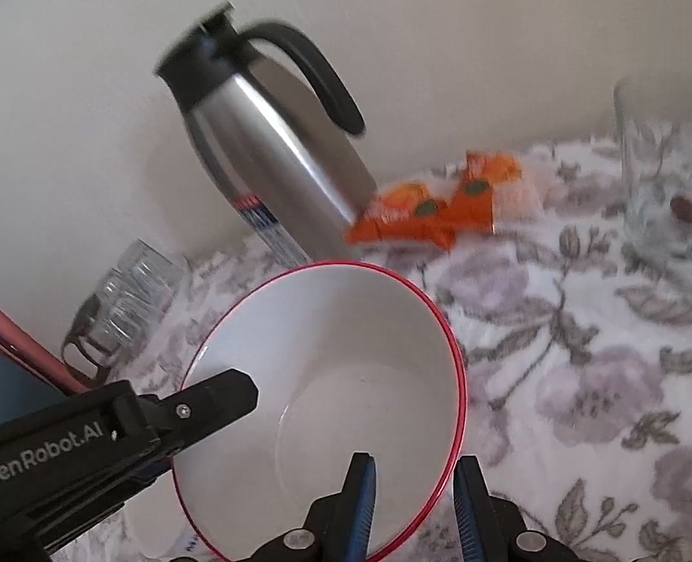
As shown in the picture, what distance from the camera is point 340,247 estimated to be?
1.230 feet

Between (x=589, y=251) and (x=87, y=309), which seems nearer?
(x=589, y=251)

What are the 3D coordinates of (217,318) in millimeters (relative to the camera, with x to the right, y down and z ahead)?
(-161, 41, 476)

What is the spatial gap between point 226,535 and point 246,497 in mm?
23

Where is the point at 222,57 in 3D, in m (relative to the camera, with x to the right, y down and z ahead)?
(-0.106, -0.187, 0.279)

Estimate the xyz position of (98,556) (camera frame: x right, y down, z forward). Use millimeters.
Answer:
(-330, 307, 331)

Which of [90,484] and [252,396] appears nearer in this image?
[90,484]

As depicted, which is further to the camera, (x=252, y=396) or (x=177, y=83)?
(x=177, y=83)

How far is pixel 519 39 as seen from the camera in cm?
31.7

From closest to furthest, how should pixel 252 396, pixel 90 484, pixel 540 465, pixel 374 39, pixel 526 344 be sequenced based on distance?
pixel 90 484 < pixel 252 396 < pixel 540 465 < pixel 526 344 < pixel 374 39

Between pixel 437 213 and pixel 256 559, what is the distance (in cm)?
29.2

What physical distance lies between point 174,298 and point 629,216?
0.60 metres

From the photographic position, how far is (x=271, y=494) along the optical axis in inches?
6.00

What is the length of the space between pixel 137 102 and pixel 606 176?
57.3 centimetres

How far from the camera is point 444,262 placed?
1.037 feet

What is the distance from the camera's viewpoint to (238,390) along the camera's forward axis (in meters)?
0.15

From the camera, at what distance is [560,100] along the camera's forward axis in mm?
345

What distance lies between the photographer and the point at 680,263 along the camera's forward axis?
0.642 feet

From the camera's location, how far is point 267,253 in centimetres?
51.4

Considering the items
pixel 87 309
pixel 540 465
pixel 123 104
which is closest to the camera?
pixel 540 465

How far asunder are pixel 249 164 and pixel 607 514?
356 mm

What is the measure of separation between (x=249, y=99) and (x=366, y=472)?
0.30 m

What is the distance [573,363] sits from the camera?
0.20 meters
